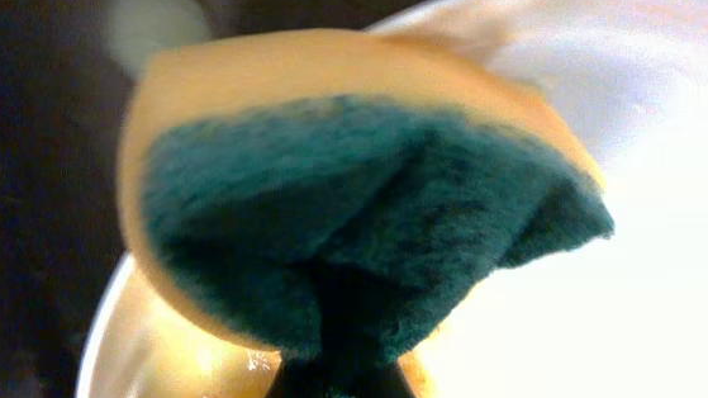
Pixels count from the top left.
For this image, determine the depth of point x=702, y=128. (in cm) Round it.
10
point x=664, y=145 further from lens than point x=6, y=164
Yep
Give me the depth of point x=685, y=156. (in cm) Round it.
10
